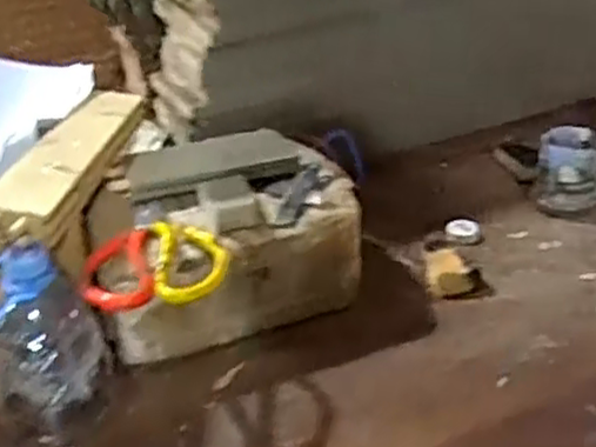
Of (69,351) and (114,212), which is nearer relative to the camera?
(69,351)

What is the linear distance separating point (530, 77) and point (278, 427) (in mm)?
805

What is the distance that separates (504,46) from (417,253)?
44.3 centimetres

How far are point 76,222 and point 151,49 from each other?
18.30 inches

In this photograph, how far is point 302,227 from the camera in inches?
27.32

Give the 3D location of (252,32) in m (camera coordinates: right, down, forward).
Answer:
(-0.057, -0.236, 1.040)

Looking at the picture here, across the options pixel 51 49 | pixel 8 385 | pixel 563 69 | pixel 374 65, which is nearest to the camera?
pixel 8 385

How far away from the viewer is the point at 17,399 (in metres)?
0.619

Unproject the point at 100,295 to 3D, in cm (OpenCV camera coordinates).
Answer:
(-14.0, 5.1, 59.2)

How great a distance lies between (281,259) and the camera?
697 millimetres

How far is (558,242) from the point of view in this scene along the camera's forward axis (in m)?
0.821

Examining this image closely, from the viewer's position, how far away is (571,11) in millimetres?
1072

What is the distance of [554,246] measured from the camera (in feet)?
2.684

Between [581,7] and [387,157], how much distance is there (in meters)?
0.343

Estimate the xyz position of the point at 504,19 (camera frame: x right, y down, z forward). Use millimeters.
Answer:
(255, -252, 1049)

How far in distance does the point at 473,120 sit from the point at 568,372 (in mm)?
730

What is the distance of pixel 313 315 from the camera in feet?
2.414

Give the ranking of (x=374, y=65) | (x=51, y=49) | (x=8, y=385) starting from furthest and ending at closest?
(x=51, y=49)
(x=374, y=65)
(x=8, y=385)

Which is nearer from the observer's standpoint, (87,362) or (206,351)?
(87,362)

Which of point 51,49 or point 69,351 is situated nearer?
point 69,351

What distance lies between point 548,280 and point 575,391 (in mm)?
153

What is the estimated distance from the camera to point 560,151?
0.833m

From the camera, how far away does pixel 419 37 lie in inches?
41.76
